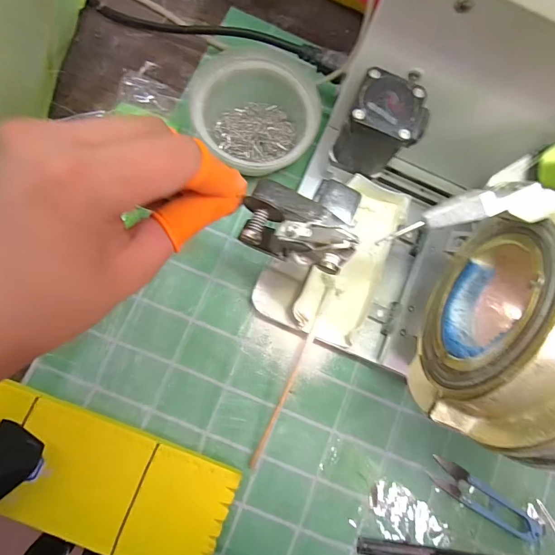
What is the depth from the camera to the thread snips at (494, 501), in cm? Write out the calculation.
Edges: (432, 456), (543, 534)
True size across the view ≈ 11.2 cm
Apparent size = √((543 − 432)² + (534 − 456)²) = 136 px
Focal length ≈ 360 px
Distance from the camera = focal length × true size / apparent size = 360 × 11.2 / 136 = 29.6 cm
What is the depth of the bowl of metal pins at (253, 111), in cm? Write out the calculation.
Edges: (188, 111), (322, 111)
True size across the view ≈ 11.3 cm
Apparent size = 322 − 188 = 134 px
Distance from the camera = focal length × true size / apparent size = 360 × 11.3 / 134 = 30.4 cm
